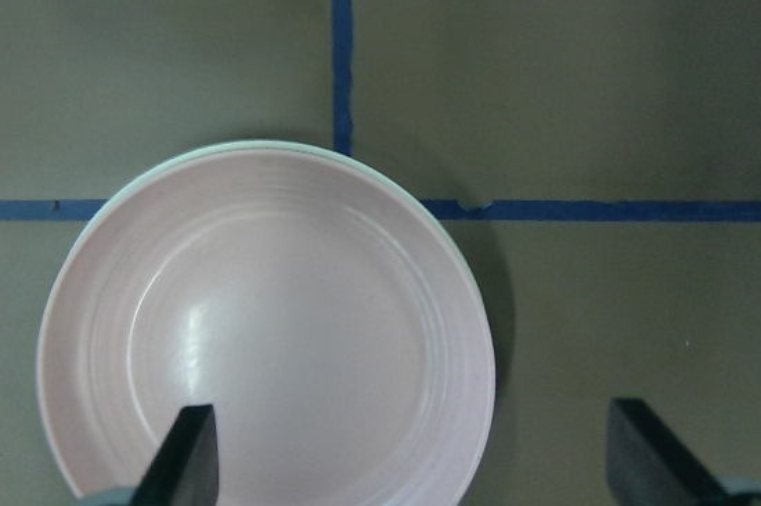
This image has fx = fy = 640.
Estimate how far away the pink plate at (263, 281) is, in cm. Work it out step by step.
True size ≈ 20.4 cm
Edge pixels: (42, 329), (487, 329)
Size in the image = 487 - 42 = 445 px
Depth = focal length * true size / size in the image = 640 * 20.4 / 445 = 29.3 cm
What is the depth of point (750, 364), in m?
0.328
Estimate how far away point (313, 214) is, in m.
0.311
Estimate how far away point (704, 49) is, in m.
0.312
